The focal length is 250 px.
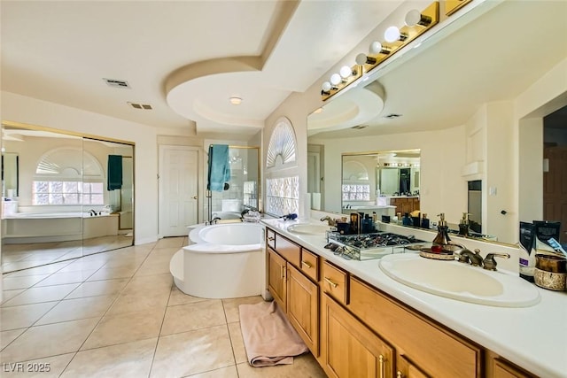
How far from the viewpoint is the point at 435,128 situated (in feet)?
4.54

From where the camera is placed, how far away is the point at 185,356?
175cm

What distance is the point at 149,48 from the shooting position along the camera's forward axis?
220 centimetres

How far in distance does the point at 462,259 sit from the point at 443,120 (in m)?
0.72

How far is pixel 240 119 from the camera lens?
174 inches

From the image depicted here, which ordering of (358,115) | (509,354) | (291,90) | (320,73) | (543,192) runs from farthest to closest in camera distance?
(291,90), (320,73), (358,115), (543,192), (509,354)

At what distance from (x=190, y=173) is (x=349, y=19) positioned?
192 inches

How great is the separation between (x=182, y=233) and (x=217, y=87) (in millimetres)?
3835

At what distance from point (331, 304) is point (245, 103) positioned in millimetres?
3036

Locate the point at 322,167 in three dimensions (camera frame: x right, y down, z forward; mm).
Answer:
(383, -211, 2484)

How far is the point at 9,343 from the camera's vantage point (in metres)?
1.86

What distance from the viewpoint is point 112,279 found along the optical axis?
10.4 feet

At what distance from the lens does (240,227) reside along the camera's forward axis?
159 inches

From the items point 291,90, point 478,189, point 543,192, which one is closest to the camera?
point 543,192

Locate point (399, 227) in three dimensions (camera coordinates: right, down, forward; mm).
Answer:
(739, 249, 1598)

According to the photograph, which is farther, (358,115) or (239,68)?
(239,68)

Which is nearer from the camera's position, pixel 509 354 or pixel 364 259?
pixel 509 354

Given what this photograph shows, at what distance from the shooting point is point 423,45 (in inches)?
52.9

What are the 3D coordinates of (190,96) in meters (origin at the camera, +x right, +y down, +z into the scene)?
(-1.11, -1.11, 2.99)

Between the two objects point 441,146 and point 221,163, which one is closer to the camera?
point 441,146

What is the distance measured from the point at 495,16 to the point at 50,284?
459cm

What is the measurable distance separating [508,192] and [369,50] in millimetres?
1119

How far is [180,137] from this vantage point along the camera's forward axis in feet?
18.2
